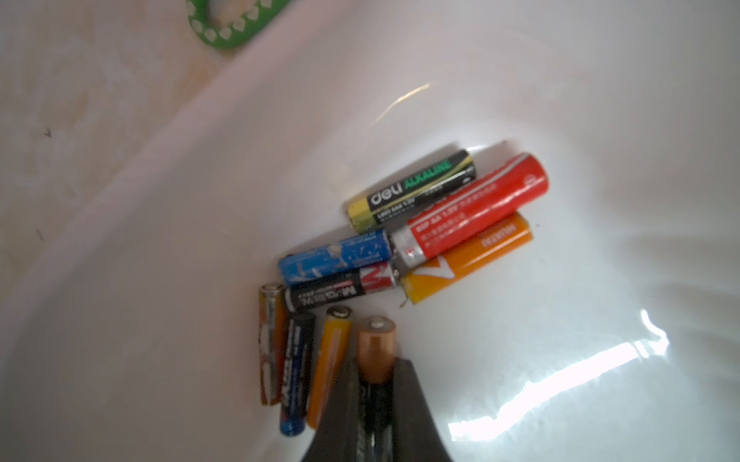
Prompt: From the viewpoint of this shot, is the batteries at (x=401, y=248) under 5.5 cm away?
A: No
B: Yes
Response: A

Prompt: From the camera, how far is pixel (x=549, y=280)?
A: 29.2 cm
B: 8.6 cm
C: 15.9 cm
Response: B

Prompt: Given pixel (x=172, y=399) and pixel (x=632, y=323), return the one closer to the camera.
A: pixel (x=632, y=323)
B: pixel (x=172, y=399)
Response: A

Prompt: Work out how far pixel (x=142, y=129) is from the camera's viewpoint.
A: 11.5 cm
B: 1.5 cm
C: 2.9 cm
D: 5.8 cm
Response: A

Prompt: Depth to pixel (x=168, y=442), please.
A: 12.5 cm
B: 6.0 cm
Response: A

